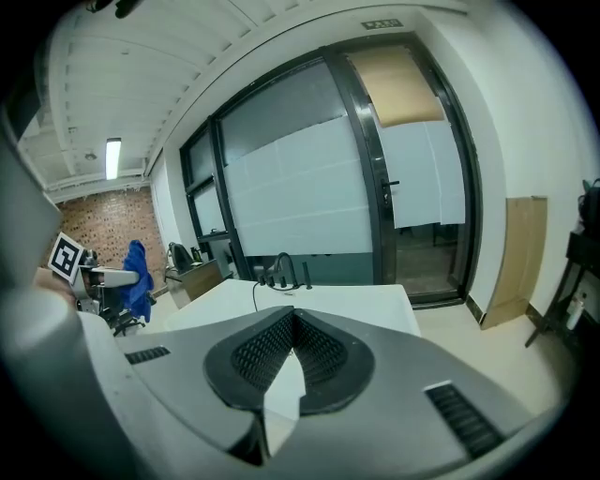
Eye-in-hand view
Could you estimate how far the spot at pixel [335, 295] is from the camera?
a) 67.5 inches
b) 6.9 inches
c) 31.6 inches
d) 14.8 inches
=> c) 31.6 inches
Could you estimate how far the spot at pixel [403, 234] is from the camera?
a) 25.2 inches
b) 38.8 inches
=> b) 38.8 inches
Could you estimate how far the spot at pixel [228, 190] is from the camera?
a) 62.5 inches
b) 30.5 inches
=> a) 62.5 inches
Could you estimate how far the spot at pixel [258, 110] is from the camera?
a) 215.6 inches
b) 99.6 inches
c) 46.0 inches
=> c) 46.0 inches
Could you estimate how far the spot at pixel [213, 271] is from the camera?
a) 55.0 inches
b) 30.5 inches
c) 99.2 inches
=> a) 55.0 inches
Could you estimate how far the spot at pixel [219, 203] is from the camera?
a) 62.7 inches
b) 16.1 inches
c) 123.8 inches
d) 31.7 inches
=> a) 62.7 inches
